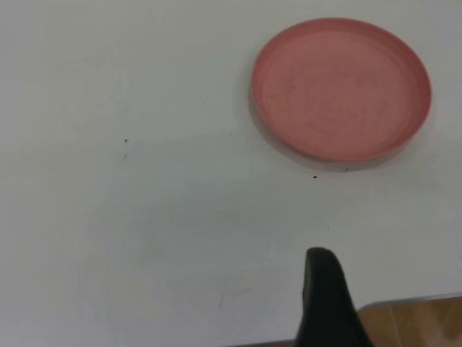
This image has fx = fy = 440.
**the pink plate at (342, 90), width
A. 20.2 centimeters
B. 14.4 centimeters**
A

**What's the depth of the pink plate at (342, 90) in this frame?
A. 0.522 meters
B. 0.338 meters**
A

